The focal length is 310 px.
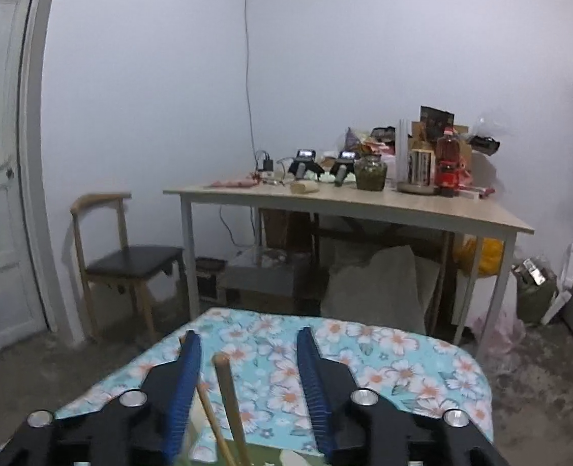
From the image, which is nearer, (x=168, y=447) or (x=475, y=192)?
(x=168, y=447)

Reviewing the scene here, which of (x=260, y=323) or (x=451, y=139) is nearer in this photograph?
(x=260, y=323)

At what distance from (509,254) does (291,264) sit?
81.7 cm

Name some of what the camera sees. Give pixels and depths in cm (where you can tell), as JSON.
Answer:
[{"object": "cluttered wooden table", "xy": [349, 205], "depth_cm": 84.2}, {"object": "chair", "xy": [125, 259], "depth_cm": 125.6}, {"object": "chopsticks", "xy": [235, 428]}]

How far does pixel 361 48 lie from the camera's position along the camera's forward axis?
1868mm

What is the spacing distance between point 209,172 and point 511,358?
207.9 centimetres

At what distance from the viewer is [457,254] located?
1.550 metres

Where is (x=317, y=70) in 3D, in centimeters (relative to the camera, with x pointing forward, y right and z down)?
(204.6, 24.5, -117.3)

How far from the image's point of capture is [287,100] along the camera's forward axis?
7.220 feet

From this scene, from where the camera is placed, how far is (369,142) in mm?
1626

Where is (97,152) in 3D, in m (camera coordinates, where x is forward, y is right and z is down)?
(1.272, -0.891, -0.409)

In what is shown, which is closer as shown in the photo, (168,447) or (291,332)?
(168,447)

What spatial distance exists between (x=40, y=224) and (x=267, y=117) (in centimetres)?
175.7

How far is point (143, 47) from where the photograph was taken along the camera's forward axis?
139.7cm

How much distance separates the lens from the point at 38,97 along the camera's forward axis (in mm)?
959

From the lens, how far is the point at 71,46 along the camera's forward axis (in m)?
1.017

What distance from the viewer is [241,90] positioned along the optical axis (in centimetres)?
224.8

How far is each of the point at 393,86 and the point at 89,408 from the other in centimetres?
218.9
